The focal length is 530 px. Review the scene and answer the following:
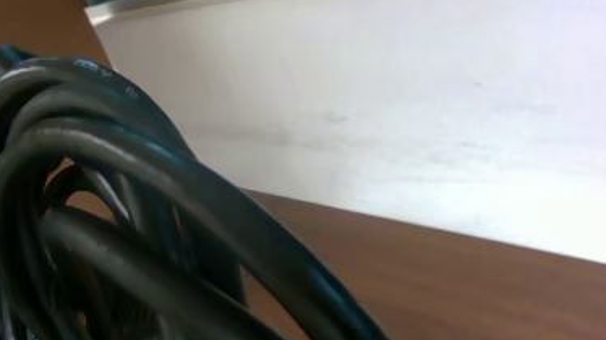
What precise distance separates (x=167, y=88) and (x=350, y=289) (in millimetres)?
526

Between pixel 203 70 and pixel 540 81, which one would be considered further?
pixel 203 70

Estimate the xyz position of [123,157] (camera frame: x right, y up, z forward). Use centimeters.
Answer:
(-2.7, 0.2, 7.7)

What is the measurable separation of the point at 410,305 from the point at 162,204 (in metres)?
0.63

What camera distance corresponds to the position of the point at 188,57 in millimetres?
898

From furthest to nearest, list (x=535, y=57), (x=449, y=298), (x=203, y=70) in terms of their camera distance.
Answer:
(x=203, y=70)
(x=449, y=298)
(x=535, y=57)

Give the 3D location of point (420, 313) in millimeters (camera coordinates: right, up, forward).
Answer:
(138, -172, 655)

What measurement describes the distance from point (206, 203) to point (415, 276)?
67.0cm

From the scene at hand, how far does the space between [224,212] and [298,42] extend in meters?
0.68

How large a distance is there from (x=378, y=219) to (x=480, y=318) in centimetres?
23.7

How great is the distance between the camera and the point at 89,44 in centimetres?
100.2

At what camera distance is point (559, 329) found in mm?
592

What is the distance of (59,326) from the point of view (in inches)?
4.85

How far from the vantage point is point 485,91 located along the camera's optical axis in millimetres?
614

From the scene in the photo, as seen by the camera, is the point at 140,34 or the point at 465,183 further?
the point at 140,34

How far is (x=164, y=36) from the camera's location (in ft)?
2.96

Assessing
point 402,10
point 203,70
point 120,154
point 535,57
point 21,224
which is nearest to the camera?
point 120,154

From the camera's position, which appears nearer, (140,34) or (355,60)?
(355,60)

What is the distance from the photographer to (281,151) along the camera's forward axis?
890 millimetres

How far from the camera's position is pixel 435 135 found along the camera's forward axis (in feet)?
2.25

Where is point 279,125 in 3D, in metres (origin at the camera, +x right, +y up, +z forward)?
(-0.040, 0.071, 0.852)

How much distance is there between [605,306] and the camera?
0.60m

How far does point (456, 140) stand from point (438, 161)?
0.04 meters
